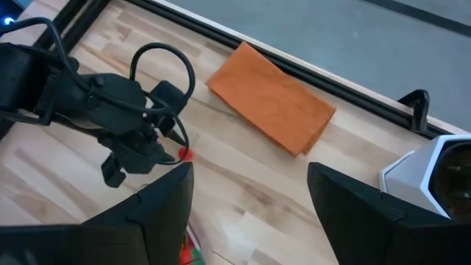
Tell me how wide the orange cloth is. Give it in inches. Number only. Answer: 4.7
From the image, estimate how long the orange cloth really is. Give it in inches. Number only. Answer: 9.1
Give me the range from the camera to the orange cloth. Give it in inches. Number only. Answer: 18.5
